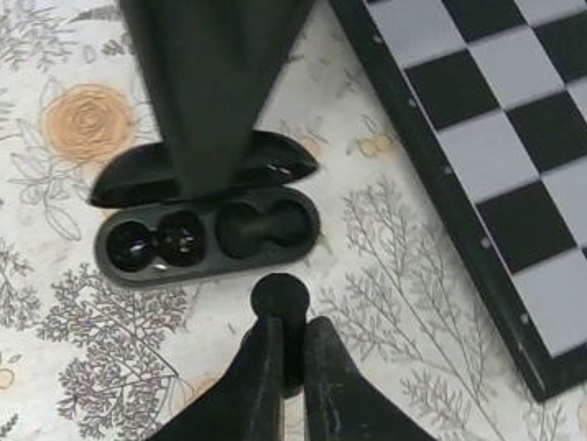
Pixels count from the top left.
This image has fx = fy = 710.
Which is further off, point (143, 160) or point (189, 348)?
point (189, 348)
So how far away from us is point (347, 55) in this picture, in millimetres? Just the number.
351
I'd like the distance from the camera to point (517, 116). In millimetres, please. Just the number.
325
